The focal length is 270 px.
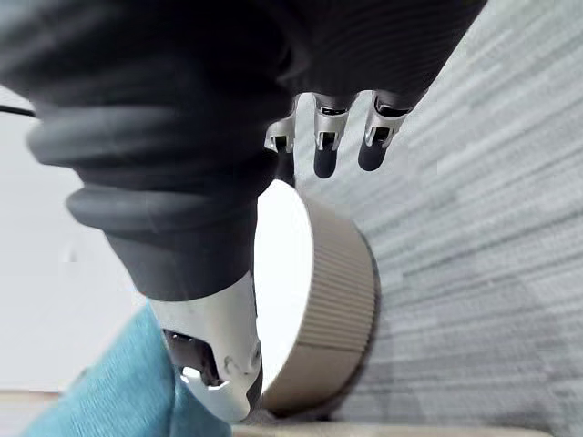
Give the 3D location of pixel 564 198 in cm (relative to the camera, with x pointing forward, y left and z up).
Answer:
(45.1, -46.6, 5.1)

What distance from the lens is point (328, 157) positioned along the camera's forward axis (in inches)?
7.36

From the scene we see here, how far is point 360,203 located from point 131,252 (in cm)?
75.2

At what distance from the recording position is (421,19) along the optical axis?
0.061m

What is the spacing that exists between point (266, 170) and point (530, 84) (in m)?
0.726

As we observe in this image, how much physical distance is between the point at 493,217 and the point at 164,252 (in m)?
0.632

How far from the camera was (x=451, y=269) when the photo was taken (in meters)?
0.546

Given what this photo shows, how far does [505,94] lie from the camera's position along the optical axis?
1.843ft

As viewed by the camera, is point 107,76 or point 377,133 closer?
point 107,76

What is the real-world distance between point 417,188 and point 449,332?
1.057 ft

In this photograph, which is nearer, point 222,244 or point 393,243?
point 222,244

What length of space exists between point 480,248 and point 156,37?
627 mm

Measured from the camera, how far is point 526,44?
55.3 cm

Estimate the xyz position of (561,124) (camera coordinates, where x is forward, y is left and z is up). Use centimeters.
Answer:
(47.7, -49.2, 18.7)

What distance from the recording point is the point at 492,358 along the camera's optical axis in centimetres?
45.8

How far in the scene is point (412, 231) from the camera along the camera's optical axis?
0.635 meters

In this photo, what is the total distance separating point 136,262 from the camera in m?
0.062

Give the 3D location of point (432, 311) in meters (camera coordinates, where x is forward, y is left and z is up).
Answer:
(0.545, -0.293, -0.164)

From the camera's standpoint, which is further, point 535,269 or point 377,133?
point 535,269

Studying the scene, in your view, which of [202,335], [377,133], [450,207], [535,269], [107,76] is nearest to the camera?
[107,76]

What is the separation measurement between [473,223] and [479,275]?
0.105 meters

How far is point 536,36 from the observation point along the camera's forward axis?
1.772 feet

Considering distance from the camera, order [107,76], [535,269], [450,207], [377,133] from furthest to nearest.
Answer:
[450,207], [535,269], [377,133], [107,76]
